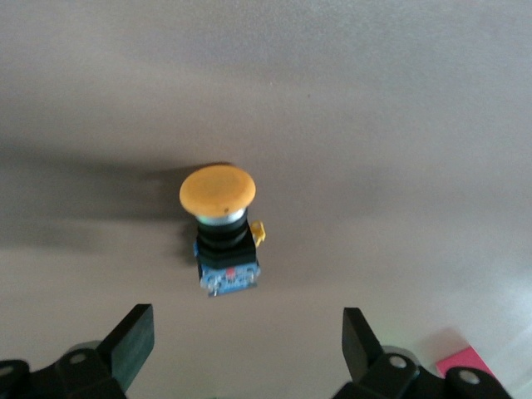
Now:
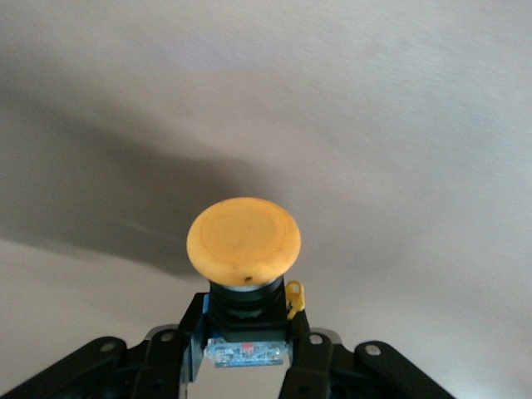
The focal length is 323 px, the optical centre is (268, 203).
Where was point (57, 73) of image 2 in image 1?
[147, 141]
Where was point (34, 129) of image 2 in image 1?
[139, 183]
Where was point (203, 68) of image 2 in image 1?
[243, 103]
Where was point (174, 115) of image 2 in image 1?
[230, 142]
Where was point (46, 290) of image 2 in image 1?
[166, 295]
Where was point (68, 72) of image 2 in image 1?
[154, 137]
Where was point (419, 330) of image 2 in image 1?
[452, 241]
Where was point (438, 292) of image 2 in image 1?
[459, 206]
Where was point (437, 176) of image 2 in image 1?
[432, 119]
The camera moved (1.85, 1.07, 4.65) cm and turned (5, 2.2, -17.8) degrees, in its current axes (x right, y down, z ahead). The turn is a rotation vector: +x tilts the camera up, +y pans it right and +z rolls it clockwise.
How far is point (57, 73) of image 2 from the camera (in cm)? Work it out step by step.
Match in image 1: (147, 141)
Lens distortion: small
Corrected for the turn = (147, 141) rotated by (-5, -2.2, 17.8) degrees = (156, 133)
Shift in x = 156 - 57 = 99 px
Pixels from centre = 156 - 268 = -112 px
Depth = (focal length · move right - pixels from centre · move ahead) / shift = (323 · 1.85 - (-112) · 4.65) / 99 = (597.55 - (-520.8)) / 99 = 1118.35 / 99 = 11.3 cm
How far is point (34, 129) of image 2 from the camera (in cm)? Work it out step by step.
Match in image 1: (139, 183)
Lens distortion: small
Corrected for the turn = (139, 183) rotated by (-5, -2.2, 17.8) degrees = (134, 170)
Shift in x = 134 - 34 = 100 px
Pixels from centre = 134 - 268 = -134 px
Depth = (focal length · move right - pixels from centre · move ahead) / shift = (323 · 1.85 - (-134) · 4.65) / 100 = (597.55 - (-623.1)) / 100 = 1220.65 / 100 = 12.2 cm
